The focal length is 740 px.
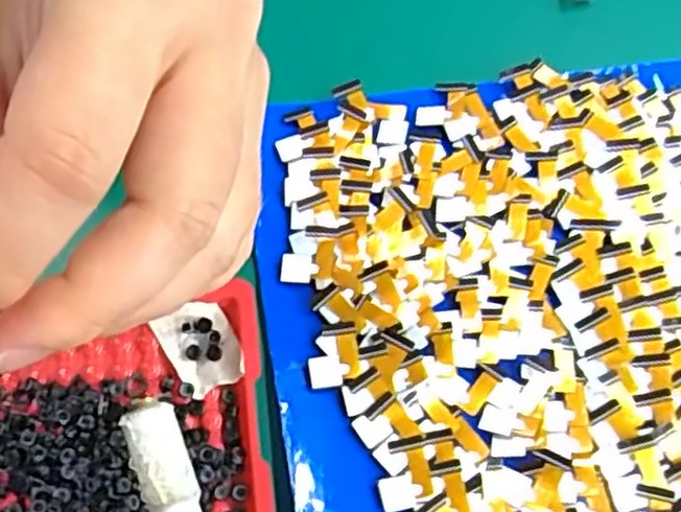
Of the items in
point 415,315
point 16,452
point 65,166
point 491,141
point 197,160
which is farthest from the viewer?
point 491,141

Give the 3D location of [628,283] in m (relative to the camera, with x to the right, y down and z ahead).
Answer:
(0.081, 0.008, 0.220)

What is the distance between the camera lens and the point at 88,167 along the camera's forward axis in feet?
0.365

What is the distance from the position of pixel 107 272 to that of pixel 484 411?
0.117 meters

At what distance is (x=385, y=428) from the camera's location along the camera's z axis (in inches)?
7.88

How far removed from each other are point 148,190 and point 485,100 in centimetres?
14.4

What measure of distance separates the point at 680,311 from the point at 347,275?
0.306 feet

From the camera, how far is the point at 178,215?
0.129 meters

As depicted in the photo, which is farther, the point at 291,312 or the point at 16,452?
the point at 291,312

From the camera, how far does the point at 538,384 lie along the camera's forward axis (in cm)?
20.8

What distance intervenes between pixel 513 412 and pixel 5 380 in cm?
14.0

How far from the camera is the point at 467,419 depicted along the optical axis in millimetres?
203

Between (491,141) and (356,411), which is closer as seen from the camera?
(356,411)

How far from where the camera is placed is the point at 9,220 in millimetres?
110

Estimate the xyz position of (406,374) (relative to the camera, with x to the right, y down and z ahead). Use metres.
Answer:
(0.018, 0.033, 0.205)

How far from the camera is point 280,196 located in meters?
0.225

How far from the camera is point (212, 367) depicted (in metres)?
0.201

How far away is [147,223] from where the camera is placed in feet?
0.421

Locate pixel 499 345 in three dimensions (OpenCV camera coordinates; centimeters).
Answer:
(4.4, 2.5, 21.1)

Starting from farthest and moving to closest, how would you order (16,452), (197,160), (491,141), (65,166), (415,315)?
(491,141)
(415,315)
(16,452)
(197,160)
(65,166)

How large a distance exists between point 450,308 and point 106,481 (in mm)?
106

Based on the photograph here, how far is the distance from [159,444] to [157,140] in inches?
2.30

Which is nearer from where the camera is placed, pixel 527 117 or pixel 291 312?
pixel 291 312
